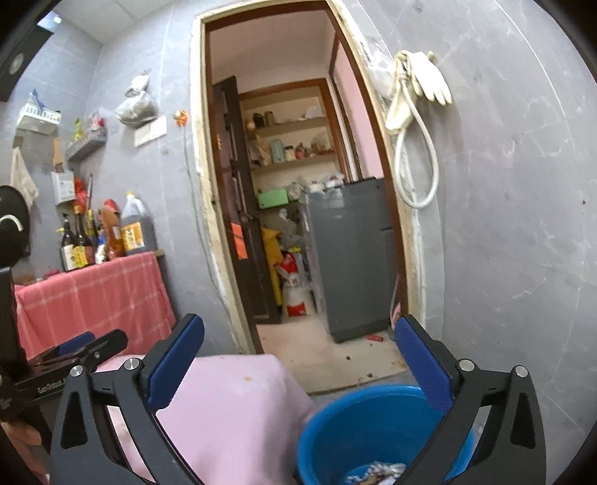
Which is further off, the blue bucket at (336,422) or the dark jug at (136,228)?
The dark jug is more distant.
I'd like to know which is nearer the camera: pixel (388,281) or pixel (307,265).
Pixel (388,281), by the look of it.
So how far away from us is pixel (270,431) in this picture?
Maybe 23.1 cm.
Tell me if pixel (202,304) is farther away than pixel (308,91).
No.
Which is nearer in depth, pixel (313,298) or pixel (425,375)?
That's pixel (425,375).
Please estimate how far pixel (313,298) lies from the blue bucket at (336,422).
~143.3 cm
